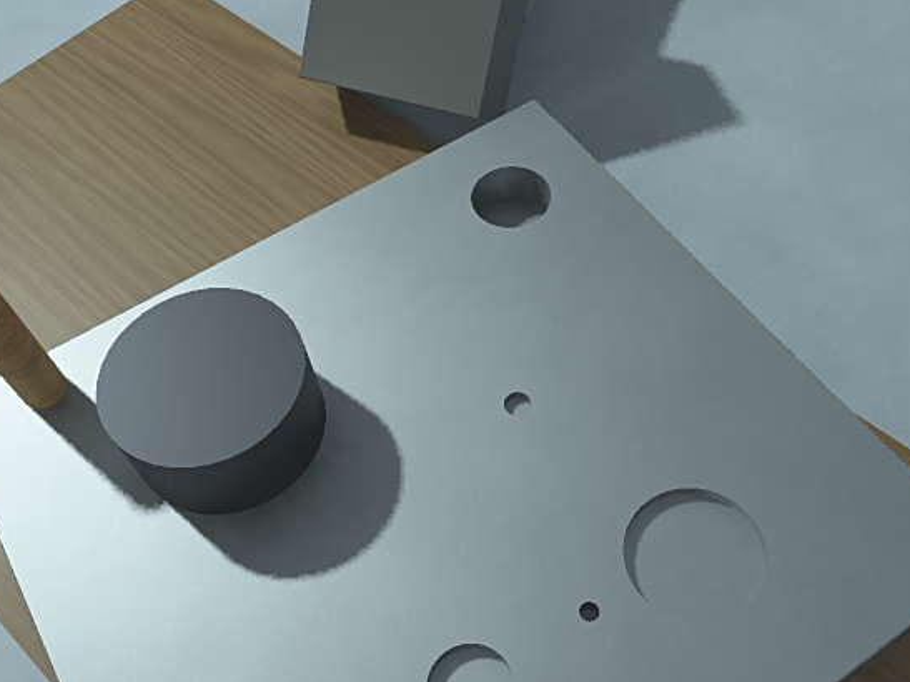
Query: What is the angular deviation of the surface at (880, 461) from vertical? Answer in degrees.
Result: approximately 90°
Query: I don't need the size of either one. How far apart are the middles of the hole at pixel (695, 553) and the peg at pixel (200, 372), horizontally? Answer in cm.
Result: approximately 13.3 cm
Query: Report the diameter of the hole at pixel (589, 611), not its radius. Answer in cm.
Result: approximately 0.5 cm
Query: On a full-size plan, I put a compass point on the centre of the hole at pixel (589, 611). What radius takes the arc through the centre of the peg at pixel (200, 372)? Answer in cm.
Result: approximately 11.3 cm
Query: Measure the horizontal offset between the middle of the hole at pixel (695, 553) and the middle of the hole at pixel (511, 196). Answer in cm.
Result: approximately 13.1 cm
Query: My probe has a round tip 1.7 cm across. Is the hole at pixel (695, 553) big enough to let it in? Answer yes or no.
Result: yes
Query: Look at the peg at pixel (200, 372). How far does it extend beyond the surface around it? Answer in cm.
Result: approximately 2.9 cm
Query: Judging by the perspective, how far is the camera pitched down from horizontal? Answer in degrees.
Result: approximately 57°
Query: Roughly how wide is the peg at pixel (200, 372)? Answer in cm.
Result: approximately 5.5 cm
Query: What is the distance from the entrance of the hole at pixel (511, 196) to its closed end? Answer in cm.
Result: approximately 1.5 cm
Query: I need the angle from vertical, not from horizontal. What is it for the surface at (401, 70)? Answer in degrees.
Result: approximately 43°
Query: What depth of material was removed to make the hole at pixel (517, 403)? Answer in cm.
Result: approximately 0.3 cm
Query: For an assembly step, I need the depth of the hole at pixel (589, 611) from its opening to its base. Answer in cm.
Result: approximately 0.6 cm
